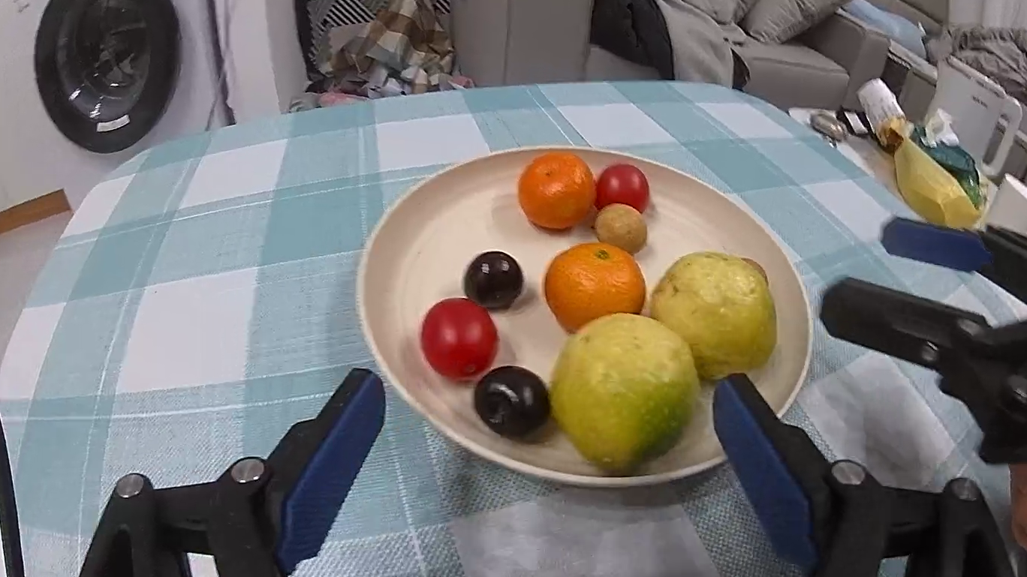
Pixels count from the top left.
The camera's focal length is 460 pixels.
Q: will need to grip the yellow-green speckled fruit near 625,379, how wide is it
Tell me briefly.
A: The yellow-green speckled fruit near 625,379 measures 45 mm across.
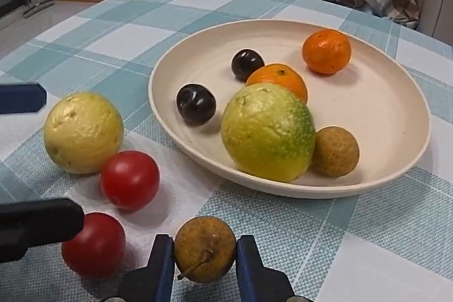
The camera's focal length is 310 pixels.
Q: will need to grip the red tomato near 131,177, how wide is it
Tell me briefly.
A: The red tomato near 131,177 measures 30 mm across.
